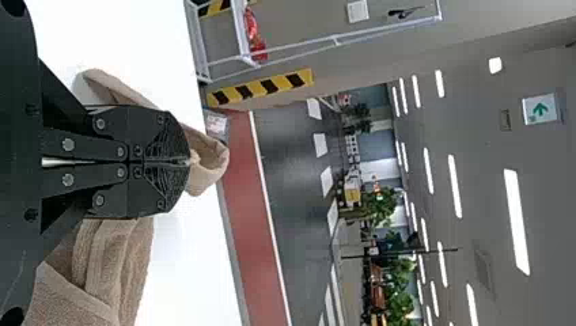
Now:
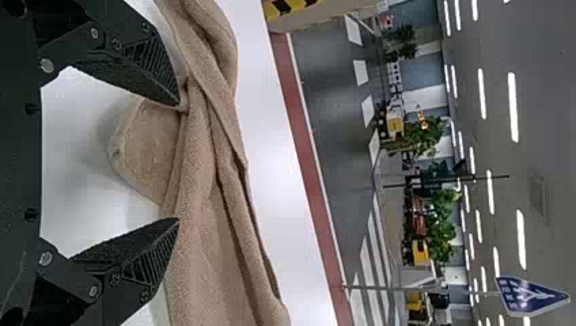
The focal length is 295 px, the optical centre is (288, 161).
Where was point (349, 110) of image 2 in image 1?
[308, 181]
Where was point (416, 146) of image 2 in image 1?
[372, 216]
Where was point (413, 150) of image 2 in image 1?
[370, 219]
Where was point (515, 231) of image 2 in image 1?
[467, 306]
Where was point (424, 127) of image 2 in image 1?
[379, 198]
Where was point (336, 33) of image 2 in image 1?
[297, 109]
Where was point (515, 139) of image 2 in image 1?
[459, 215]
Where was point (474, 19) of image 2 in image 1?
[418, 106]
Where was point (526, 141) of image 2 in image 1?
[468, 218]
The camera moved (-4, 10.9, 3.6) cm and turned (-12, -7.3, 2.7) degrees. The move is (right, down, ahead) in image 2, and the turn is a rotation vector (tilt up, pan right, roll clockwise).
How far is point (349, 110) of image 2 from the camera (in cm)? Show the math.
In image 1: (308, 181)
Lens distortion: small
With the camera's turn undone = (308, 181) rotated by (12, 7.3, -2.7) degrees = (346, 117)
Parallax in y = 117 - 110 = 7 px, too small to triangulate
Depth: about 518.7 cm
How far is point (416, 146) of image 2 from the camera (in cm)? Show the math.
In image 1: (372, 216)
Lens distortion: small
With the camera's turn undone = (372, 216) rotated by (12, 7.3, -2.7) degrees = (414, 150)
Parallax in y = 150 - 146 = 4 px, too small to triangulate
Depth: about 822.2 cm
